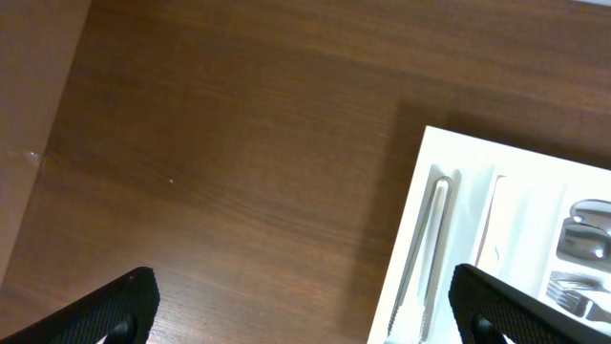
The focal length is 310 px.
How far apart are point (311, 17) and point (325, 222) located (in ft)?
1.01

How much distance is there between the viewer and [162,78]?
0.50 metres

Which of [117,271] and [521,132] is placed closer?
[521,132]

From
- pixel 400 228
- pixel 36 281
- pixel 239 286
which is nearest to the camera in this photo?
pixel 400 228

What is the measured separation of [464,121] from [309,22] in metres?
0.27

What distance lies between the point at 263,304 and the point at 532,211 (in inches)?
15.20

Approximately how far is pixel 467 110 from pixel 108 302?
46.4cm

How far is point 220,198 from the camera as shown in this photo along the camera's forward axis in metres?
0.47

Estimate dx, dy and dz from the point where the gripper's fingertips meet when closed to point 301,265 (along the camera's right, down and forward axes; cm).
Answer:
(-0.8, 9.8, 34.7)

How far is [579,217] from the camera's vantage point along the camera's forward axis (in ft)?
1.31

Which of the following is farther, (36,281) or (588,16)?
(36,281)

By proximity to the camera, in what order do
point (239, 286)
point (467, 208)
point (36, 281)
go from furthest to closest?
point (36, 281) → point (239, 286) → point (467, 208)

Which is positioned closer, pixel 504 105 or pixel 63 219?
pixel 504 105

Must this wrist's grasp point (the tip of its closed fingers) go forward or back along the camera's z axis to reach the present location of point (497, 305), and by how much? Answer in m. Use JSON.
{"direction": "back", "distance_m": 0.022}

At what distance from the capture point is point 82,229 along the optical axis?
0.49 meters

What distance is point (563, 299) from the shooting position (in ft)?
1.29

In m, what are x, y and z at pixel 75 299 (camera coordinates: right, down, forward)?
(-0.365, 0.200, 0.483)

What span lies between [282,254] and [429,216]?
0.21 metres

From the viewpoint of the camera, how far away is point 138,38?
50.8cm

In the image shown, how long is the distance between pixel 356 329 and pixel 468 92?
365 mm

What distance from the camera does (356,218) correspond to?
43.8 centimetres

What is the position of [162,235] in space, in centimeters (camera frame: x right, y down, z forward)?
(-22.1, 9.6, 47.4)

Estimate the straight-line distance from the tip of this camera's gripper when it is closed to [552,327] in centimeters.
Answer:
6.0

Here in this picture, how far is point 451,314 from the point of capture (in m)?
0.41

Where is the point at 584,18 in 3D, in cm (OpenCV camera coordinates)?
(37.9, -21.0, 42.0)

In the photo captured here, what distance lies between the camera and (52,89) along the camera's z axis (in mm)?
504

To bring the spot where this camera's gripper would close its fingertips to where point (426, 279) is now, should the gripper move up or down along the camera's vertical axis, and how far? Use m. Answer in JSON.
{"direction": "down", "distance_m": 0.111}
